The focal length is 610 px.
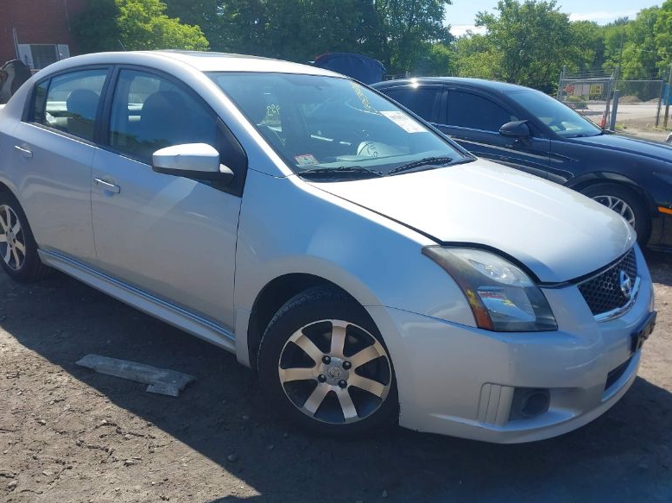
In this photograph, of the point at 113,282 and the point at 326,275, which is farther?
the point at 113,282

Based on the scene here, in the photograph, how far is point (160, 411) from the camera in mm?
3014

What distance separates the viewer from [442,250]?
2398 mm

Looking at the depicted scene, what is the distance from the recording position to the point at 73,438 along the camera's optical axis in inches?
109

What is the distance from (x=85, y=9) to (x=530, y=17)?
21019 millimetres

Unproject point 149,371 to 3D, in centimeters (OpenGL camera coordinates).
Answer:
(-101, -65, -331)

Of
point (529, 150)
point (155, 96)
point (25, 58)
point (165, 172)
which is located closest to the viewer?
point (165, 172)

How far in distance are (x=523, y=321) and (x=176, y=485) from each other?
1530 mm

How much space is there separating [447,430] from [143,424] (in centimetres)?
144

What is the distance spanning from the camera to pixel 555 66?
101ft

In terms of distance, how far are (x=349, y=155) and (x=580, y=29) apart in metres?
34.3

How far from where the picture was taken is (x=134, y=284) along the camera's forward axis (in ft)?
11.5

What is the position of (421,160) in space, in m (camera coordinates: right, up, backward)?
(0.47, 0.50, -3.38)

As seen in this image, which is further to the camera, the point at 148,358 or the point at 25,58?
the point at 25,58

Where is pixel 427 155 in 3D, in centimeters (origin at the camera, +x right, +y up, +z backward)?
(52, 54, -349)

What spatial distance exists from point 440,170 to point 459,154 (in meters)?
0.50

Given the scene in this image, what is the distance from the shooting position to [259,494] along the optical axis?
243 centimetres

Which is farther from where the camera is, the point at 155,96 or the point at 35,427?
the point at 155,96

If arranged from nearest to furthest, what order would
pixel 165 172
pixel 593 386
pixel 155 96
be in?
pixel 593 386 → pixel 165 172 → pixel 155 96

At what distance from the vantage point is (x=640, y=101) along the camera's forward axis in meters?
53.2

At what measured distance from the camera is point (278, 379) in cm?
279

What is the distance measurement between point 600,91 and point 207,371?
719 inches

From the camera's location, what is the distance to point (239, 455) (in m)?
2.68
